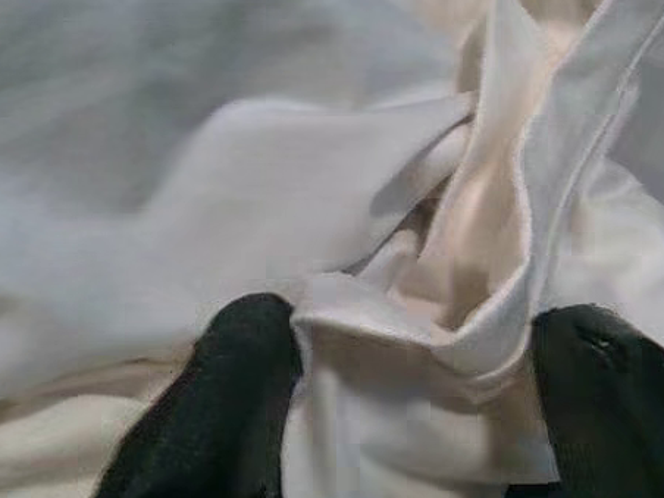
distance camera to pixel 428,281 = 0.118 m
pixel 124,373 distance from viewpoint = 0.108 m
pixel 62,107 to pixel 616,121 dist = 0.112 m
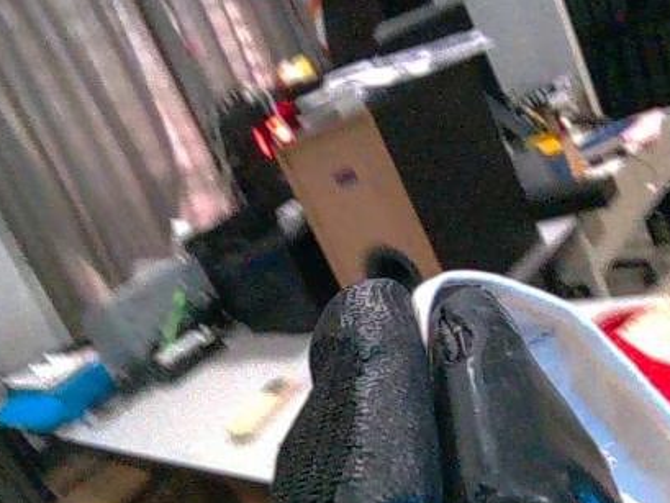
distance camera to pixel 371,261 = 1.046 m
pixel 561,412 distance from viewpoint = 0.068 m
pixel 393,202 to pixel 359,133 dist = 0.109 m
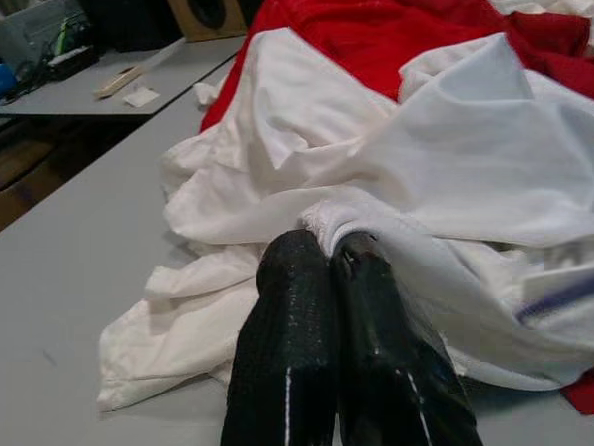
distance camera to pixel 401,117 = 0.218 m
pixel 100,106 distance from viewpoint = 0.854 m
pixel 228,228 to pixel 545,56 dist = 0.296 m
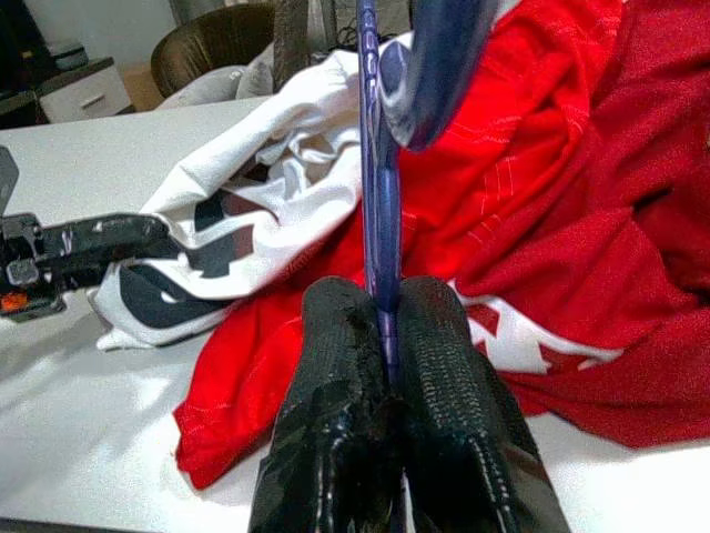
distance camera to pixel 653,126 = 0.233 m
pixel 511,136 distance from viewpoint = 0.250 m
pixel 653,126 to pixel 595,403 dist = 0.148 m
